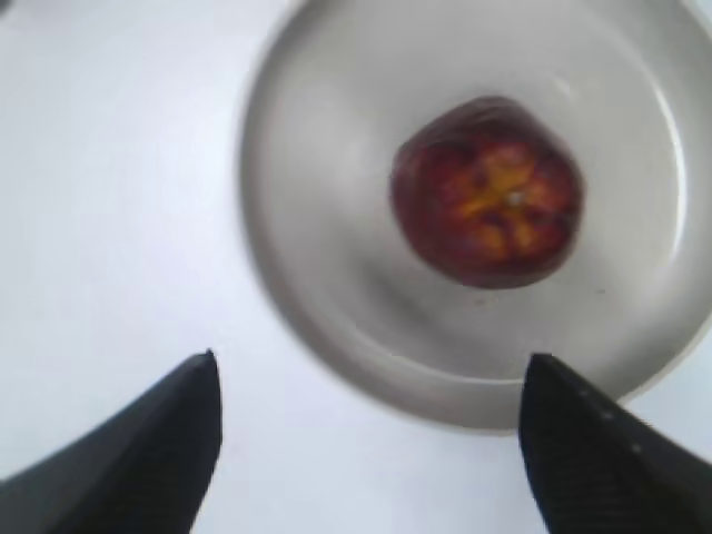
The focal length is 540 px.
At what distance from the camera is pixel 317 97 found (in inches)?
9.78

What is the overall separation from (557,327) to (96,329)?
22.6cm

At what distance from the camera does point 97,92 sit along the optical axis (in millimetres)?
249

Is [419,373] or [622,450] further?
[419,373]

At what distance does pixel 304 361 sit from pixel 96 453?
0.640 feet

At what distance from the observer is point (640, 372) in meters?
0.266

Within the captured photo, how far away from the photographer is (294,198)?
0.257 m

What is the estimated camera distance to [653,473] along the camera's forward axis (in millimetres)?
75

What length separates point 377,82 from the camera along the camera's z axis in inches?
9.76

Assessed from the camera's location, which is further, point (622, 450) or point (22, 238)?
point (22, 238)

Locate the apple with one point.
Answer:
[486, 193]

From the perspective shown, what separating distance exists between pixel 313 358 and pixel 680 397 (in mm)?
185

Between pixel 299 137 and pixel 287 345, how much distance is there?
0.101 m

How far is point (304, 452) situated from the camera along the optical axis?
11.05 inches

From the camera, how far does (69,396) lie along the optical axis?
0.276 m

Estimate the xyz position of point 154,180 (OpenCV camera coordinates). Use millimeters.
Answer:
(-96, -33, 256)

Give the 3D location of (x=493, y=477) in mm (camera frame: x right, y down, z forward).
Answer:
(69, 116, 283)
